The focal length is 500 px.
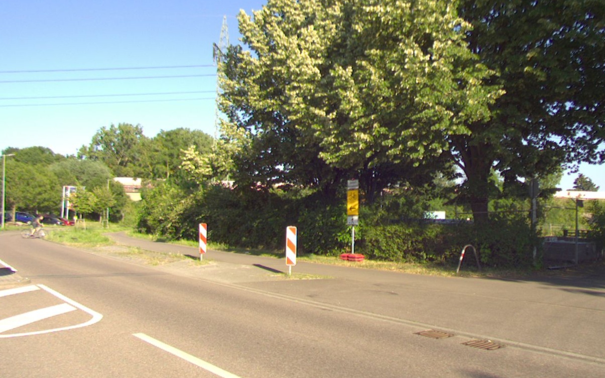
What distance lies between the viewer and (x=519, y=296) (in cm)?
953

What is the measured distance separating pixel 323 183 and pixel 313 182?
3.15m

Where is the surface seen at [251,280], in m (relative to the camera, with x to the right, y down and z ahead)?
(-1.27, 2.25, 12.76)

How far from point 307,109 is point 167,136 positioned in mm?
60398

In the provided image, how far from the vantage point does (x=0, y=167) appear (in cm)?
8303

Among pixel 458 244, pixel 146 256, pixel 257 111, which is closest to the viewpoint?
pixel 458 244

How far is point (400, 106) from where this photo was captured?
14.5 metres

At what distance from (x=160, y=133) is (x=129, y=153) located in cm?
548

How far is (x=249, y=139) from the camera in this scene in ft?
76.4

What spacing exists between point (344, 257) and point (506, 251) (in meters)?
6.80

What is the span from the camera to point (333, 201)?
21.0 meters

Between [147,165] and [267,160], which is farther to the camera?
[147,165]

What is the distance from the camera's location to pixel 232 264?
16.4m

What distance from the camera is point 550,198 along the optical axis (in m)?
14.8

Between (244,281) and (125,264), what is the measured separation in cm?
651

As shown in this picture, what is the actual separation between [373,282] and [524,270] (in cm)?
512

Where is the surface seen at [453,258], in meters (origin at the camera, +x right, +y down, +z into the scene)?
(4.78, 2.15, 15.44)

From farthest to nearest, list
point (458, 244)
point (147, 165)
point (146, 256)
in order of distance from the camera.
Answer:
point (147, 165) → point (146, 256) → point (458, 244)

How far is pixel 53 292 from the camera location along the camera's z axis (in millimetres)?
10074

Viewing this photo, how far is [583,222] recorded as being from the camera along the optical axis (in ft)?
60.8

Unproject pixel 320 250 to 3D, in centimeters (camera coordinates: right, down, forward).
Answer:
(74, 241, 2014)

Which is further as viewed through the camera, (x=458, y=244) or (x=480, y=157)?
(x=480, y=157)
